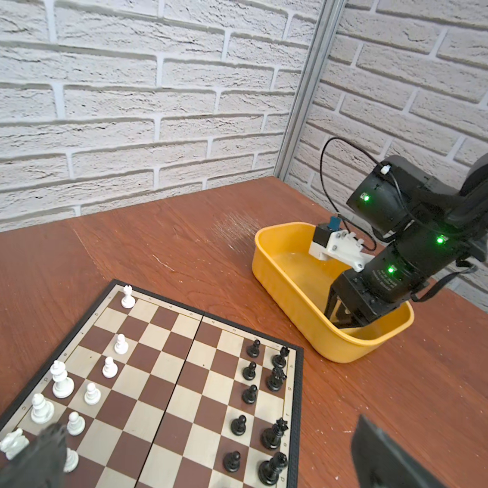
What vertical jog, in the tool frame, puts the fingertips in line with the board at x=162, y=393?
It's 174 millimetres down in the gripper's frame.
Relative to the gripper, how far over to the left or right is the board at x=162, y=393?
My estimate is 51 millimetres left.
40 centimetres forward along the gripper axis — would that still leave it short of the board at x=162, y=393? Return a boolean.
false
